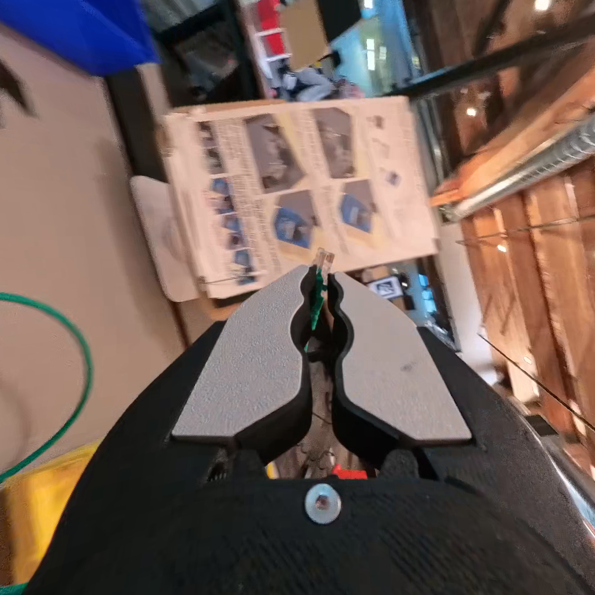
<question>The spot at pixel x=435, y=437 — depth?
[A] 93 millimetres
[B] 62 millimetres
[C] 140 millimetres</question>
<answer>[B] 62 millimetres</answer>
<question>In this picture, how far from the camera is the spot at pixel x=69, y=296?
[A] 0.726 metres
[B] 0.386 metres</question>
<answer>[B] 0.386 metres</answer>
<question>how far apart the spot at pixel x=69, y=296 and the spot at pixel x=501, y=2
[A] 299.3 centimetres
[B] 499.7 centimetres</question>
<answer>[B] 499.7 centimetres</answer>
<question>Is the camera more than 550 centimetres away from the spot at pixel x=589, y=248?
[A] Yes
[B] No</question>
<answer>[B] No</answer>
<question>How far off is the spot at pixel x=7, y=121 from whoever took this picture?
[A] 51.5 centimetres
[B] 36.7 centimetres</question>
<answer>[B] 36.7 centimetres</answer>
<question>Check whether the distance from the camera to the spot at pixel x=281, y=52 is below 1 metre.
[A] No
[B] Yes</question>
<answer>[A] No</answer>
